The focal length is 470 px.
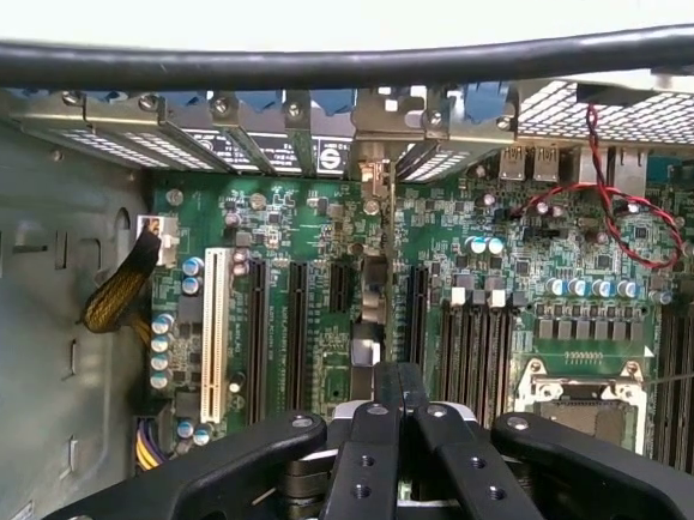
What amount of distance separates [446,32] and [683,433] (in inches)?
10.88

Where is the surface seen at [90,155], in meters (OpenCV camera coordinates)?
(-0.100, -0.041, 0.184)

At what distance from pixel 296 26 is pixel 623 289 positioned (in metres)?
0.231

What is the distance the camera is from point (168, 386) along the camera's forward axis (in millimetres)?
243

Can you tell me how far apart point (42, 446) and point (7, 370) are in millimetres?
38

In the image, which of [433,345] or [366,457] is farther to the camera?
[433,345]

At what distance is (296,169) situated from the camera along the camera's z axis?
0.221 meters

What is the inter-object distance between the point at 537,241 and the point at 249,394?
17.0cm

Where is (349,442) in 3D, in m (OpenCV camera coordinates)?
(0.001, 0.038, 0.097)

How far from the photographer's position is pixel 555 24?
0.093 metres

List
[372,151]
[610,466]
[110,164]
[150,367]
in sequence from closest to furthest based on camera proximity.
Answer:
[610,466] < [372,151] < [110,164] < [150,367]

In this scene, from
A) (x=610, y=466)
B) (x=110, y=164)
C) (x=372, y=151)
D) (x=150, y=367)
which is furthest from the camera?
(x=150, y=367)

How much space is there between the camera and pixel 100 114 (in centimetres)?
13.0

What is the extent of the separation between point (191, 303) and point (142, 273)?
6.1cm

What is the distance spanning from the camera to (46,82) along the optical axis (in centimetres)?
9.4

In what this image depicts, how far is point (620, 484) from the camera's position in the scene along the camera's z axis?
84mm

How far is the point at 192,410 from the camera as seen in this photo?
0.785 ft

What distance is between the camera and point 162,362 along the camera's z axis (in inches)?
9.30

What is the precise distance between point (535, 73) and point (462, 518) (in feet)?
0.281

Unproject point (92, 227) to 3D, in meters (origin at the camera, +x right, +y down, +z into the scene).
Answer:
(-0.106, -0.014, 0.198)

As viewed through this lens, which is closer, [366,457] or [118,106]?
[366,457]

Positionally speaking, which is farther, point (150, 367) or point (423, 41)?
point (150, 367)

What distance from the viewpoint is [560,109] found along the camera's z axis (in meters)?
0.167
